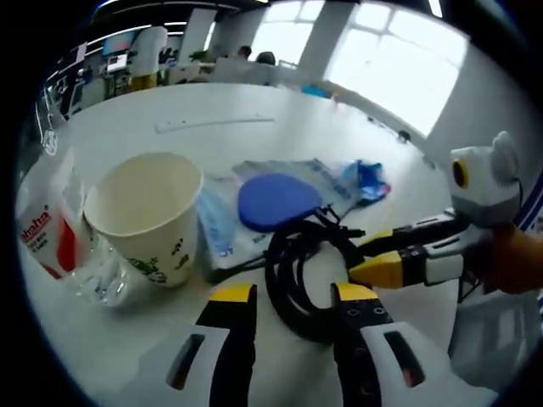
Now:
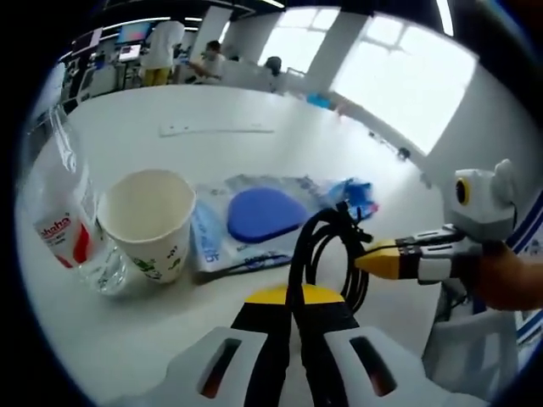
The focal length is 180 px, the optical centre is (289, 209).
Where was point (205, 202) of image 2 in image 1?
[212, 191]
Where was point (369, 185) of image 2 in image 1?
[379, 165]
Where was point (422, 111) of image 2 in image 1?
[418, 93]
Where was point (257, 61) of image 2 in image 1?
[247, 57]
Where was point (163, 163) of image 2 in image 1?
hidden
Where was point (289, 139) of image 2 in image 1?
[291, 126]
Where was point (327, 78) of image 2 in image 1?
[319, 68]
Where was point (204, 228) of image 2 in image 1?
[214, 219]
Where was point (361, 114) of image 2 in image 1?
[356, 101]
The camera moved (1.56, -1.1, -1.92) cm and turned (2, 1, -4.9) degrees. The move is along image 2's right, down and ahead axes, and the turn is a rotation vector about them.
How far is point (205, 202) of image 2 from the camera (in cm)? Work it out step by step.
Match in image 1: (212, 191)
Lens distortion: too large to triangulate
Depth by eye ≈ 19.5 cm
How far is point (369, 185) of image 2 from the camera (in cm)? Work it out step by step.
Match in image 1: (379, 165)
Lens distortion: too large to triangulate
Depth by eye ≈ 36.4 cm
